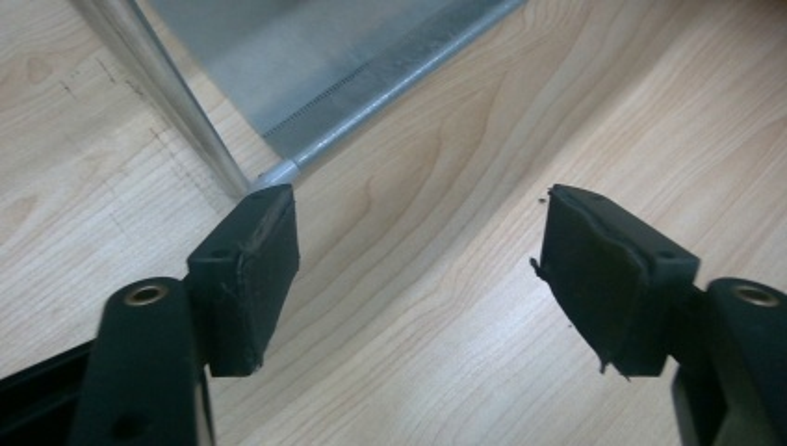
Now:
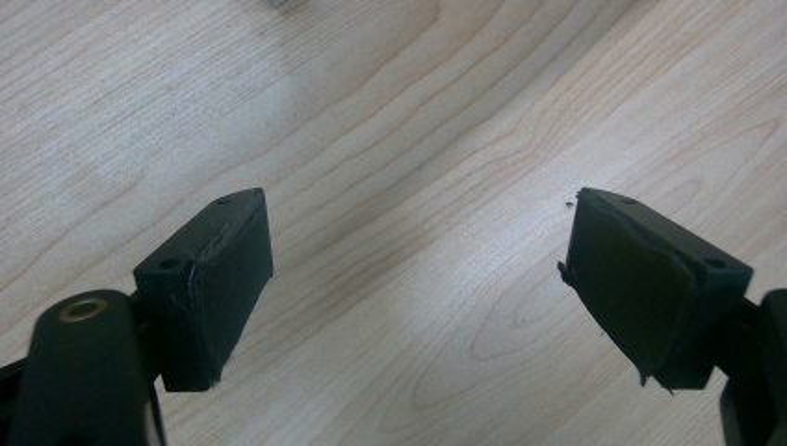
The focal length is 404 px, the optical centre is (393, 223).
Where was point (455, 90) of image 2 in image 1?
[388, 261]
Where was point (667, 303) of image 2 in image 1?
on the gripper
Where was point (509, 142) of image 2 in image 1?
[435, 297]
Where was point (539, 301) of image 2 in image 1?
[474, 430]
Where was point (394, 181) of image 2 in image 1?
[344, 339]
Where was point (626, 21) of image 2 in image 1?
[517, 191]
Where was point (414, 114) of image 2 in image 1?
[357, 284]
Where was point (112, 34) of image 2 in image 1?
[124, 249]
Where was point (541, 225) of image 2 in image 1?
[468, 363]
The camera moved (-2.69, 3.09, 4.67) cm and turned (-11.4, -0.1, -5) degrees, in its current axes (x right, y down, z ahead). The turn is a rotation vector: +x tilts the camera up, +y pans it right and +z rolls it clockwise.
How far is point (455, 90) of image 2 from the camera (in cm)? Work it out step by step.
In image 1: (388, 261)
Lens distortion: small
With the camera's turn undone = (388, 261) rotated by (11.4, 0.1, 5) degrees = (389, 180)
Parallax in y = 180 - 90 = 90 px
Pixels from centre = 180 - 223 = -43 px
Depth = (focal length × move down - pixels from centre × move ahead) / parallax = (404 × 3.09 - (-43) × 4.67) / 90 = (1248.36 - (-200.81)) / 90 = 1449.17 / 90 = 16.1 cm
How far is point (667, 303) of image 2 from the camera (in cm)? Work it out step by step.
In image 1: it moves with the camera, so can't triangulate
Depth by eye ≈ 7.3 cm
